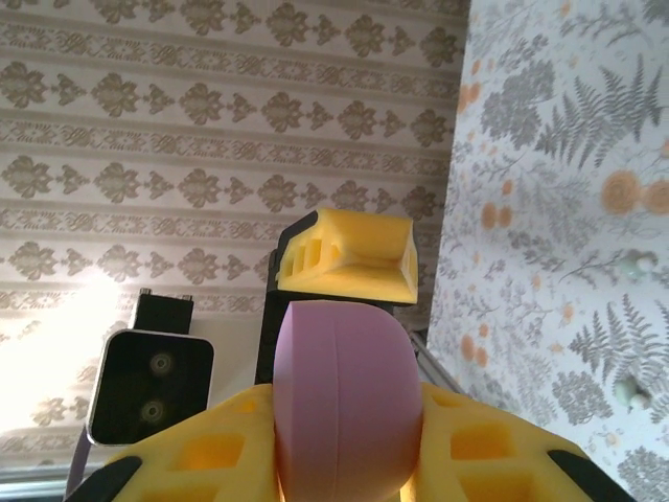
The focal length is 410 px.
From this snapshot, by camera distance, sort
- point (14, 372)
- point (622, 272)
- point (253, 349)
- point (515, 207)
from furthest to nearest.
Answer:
point (14, 372), point (515, 207), point (622, 272), point (253, 349)

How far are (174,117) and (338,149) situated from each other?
0.286 m

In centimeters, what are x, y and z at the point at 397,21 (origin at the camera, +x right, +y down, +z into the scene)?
(10.6, -40.3, 71.2)

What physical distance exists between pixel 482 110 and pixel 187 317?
0.569 metres

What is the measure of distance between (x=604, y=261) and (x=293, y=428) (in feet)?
1.332

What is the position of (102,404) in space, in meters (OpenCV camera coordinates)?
(-0.084, 0.055, 0.145)

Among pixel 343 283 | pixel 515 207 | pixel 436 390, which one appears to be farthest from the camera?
pixel 515 207

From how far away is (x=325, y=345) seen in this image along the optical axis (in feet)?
0.260

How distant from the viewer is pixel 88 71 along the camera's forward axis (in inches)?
25.38

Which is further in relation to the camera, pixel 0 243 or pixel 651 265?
pixel 0 243

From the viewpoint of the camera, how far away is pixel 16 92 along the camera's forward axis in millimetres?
633

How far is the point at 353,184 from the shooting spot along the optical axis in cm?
76.3

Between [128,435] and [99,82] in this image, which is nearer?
[128,435]

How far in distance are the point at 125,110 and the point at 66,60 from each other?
109 millimetres

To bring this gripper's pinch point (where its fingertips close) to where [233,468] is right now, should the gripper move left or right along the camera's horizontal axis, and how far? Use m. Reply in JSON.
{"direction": "left", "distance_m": 0.017}

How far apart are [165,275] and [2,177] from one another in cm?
29.6

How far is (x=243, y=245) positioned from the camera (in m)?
0.752

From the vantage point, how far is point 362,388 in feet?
0.249

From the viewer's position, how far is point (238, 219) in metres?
0.740

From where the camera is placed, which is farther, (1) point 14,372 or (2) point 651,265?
(1) point 14,372

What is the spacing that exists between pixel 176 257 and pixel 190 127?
9.10 inches

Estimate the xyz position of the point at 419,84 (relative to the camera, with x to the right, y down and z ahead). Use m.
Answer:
(0.150, -0.304, 0.743)

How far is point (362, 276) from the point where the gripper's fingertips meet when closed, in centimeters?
4.2

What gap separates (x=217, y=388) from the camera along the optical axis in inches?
6.76

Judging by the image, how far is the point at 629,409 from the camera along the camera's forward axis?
0.350 m

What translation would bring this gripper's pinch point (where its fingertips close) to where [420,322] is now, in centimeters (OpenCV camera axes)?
(17.1, 11.3, 75.3)

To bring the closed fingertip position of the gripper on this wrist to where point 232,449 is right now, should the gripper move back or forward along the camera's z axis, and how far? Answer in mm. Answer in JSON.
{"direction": "back", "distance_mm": 28}
